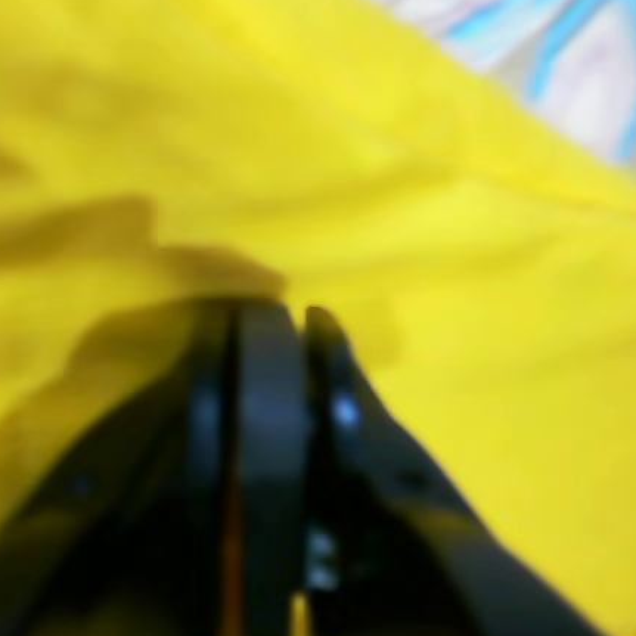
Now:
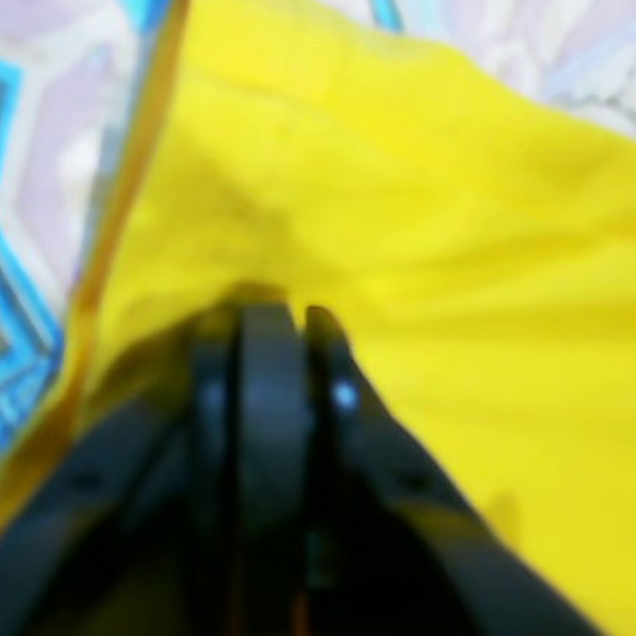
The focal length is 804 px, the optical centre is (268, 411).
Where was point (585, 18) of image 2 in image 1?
out of view
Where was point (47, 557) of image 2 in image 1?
on the gripper
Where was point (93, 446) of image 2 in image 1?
on the gripper
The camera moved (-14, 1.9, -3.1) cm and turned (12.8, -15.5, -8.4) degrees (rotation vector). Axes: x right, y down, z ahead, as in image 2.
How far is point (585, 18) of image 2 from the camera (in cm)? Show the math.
In image 1: out of view, so can't triangulate
Depth ≈ 13.4 cm
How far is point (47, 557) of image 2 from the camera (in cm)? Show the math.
In image 1: it moves with the camera, so can't triangulate
Depth ≈ 7.4 cm
